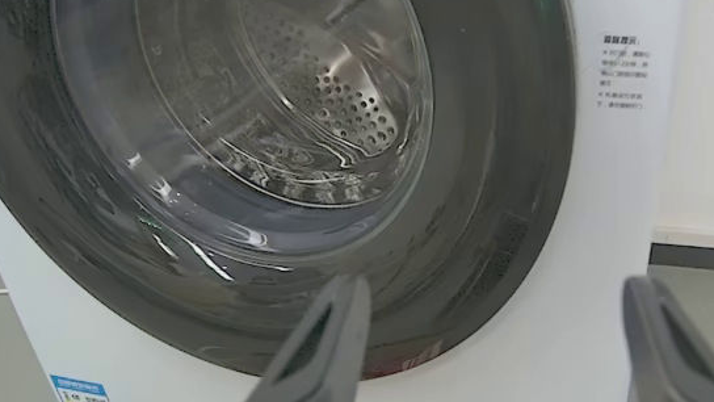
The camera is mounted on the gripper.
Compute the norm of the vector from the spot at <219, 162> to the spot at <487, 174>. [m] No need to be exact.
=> 0.28 m
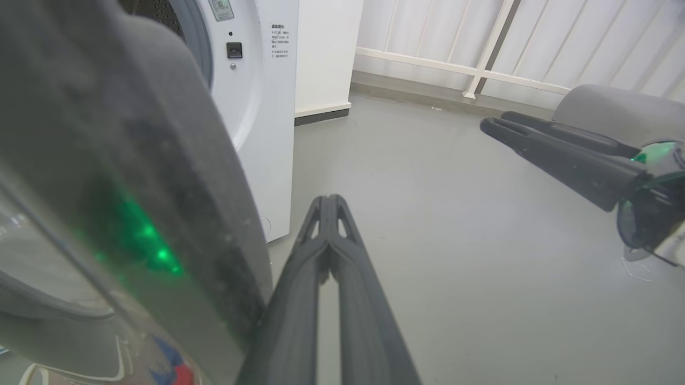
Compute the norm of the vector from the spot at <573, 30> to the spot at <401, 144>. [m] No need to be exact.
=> 1.29 m
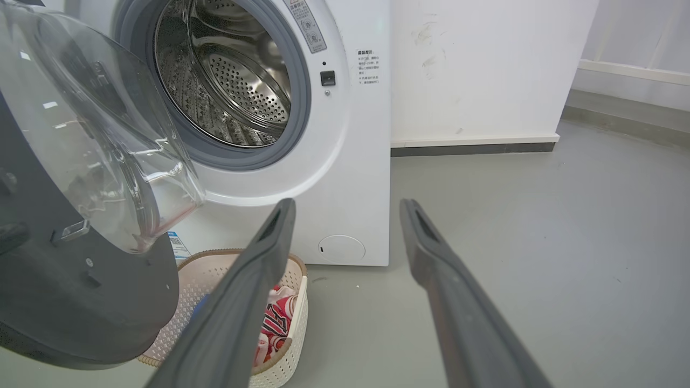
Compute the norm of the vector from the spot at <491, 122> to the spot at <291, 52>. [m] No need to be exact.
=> 0.90 m
